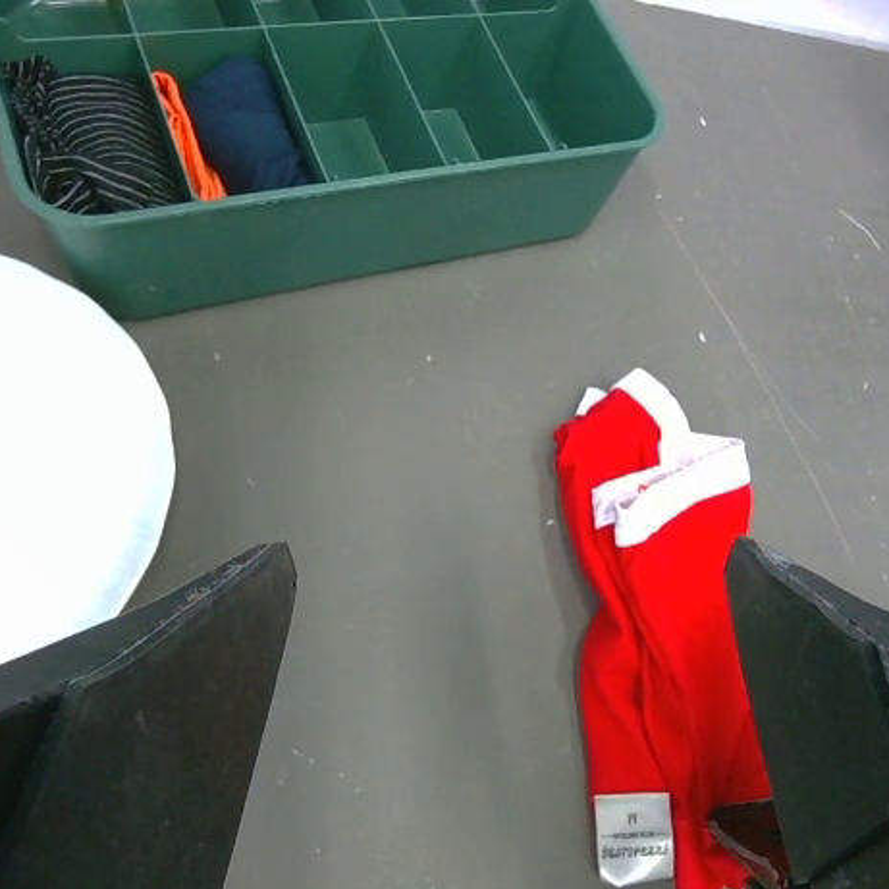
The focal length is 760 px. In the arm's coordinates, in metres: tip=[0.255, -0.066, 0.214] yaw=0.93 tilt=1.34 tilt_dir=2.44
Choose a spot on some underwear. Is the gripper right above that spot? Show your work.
Underwear: at (658, 714)
Going straight down, the gripper lands at: (389, 708)
Offset right in the image ≈ 0.113 m
Offset up in the image ≈ -0.002 m
Image right, in the arm's axes = (cos(yaw), sin(yaw)) = (cos(0.93), sin(0.93)) = (0.598, 0.802)
Image up, in the arm's axes = (-sin(yaw), cos(yaw)) = (-0.802, 0.598)
Move = offset right * image right + offset up * image up = 0.113 * (0.598, 0.802) + (-0.002) * (-0.802, 0.598) = (0.069, 0.089) m
Goal = tip + move = (0.255, -0.066) + (0.069, 0.089) = (0.324, 0.023) m
Distance to move = sqrt(0.069^2 + 0.089^2) = 0.113 m
Lined up (within 0.02 m)? 0.113 >= 0.02, so no
